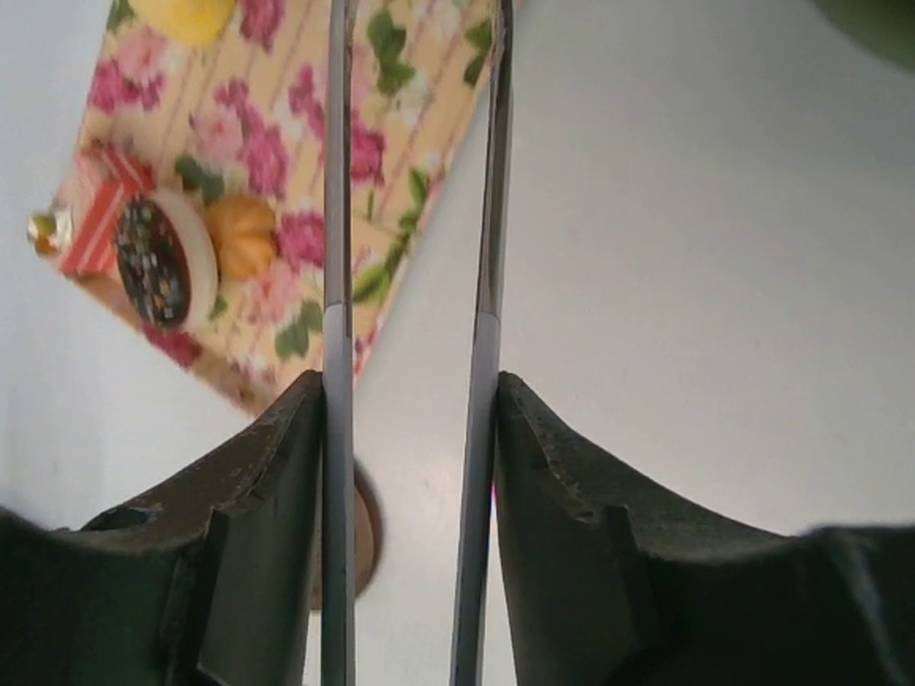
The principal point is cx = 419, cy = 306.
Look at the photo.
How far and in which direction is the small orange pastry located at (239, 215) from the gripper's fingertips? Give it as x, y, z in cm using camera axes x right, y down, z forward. (-8.5, -6.1, 17.7)
